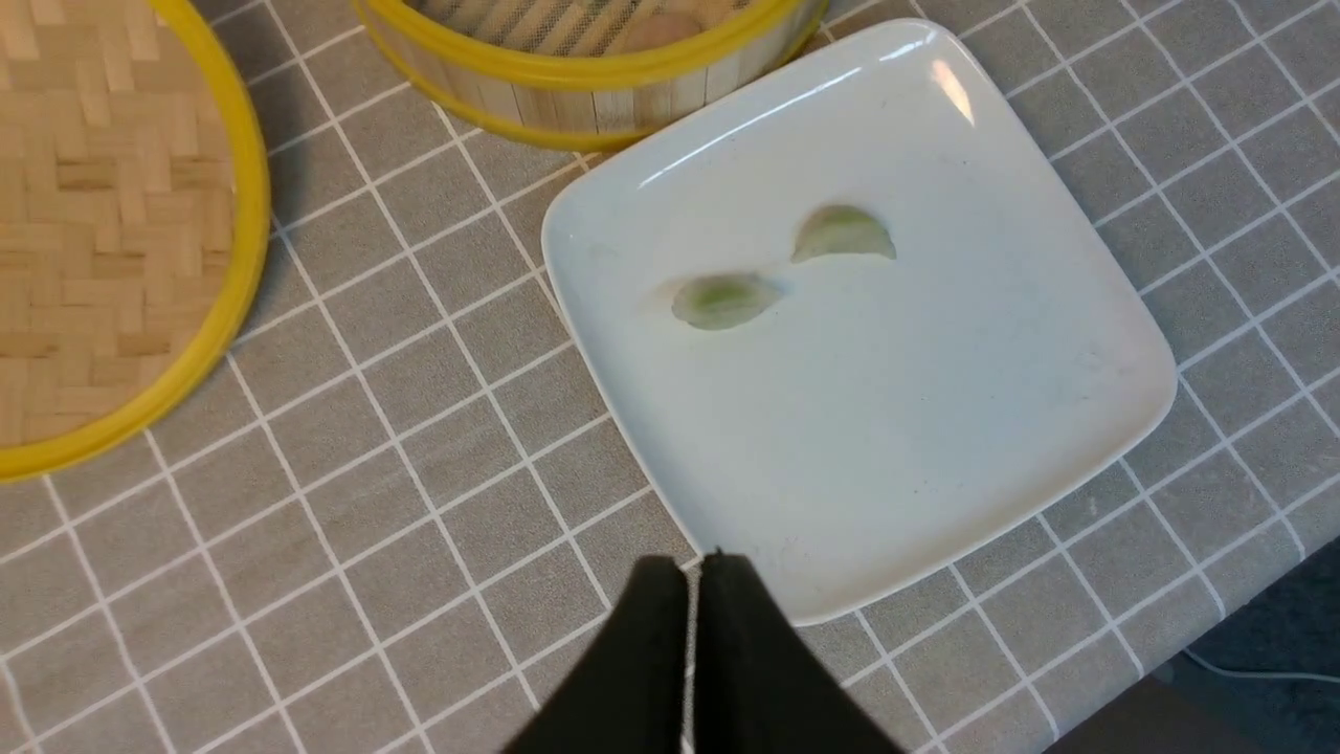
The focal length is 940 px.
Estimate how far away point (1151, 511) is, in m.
0.436
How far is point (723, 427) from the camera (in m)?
0.435
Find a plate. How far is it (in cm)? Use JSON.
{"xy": [858, 430], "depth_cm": 43.7}
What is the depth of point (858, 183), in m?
0.462
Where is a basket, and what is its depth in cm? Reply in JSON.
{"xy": [551, 85], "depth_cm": 40.7}
